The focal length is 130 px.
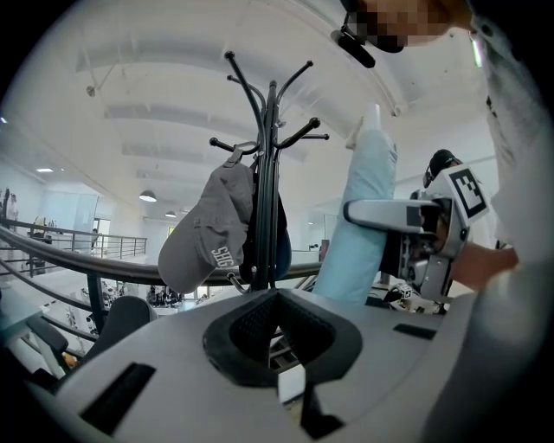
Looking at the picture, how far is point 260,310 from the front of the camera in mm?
79

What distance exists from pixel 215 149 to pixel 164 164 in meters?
1.836

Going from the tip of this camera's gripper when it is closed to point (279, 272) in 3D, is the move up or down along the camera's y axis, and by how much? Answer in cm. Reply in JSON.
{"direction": "down", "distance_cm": 6.5}

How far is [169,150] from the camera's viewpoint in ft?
9.528

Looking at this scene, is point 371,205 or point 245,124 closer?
point 371,205

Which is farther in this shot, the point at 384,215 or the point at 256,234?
the point at 256,234

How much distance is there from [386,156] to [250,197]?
0.719 ft

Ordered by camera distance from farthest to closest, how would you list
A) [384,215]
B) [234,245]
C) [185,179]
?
[185,179], [234,245], [384,215]

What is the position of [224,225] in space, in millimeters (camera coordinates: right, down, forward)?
(-75, 4, 180)

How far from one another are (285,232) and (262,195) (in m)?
0.119

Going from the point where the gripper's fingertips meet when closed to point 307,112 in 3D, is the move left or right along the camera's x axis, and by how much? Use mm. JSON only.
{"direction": "right", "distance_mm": 587}

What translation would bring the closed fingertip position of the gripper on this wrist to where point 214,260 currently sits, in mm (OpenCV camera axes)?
(-105, 5, 78)

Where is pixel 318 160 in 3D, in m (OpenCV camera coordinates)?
(1.129, -1.654, 3.195)

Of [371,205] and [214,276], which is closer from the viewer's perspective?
[371,205]

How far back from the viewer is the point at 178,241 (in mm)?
170

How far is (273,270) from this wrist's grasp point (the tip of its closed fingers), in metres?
0.152

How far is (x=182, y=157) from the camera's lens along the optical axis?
128.62 inches

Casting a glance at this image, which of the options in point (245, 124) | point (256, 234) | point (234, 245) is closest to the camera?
point (234, 245)

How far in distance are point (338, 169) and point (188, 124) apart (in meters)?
3.675

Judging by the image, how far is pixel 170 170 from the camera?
3.537 meters

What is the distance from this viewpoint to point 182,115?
204.0cm

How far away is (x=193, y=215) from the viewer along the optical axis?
0.179 meters

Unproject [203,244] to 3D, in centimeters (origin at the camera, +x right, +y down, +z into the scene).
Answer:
(-10.8, 3.3, 17.9)

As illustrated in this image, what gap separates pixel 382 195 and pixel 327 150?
3579 mm

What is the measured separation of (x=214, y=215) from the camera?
0.180 m

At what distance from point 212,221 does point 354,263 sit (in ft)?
0.625
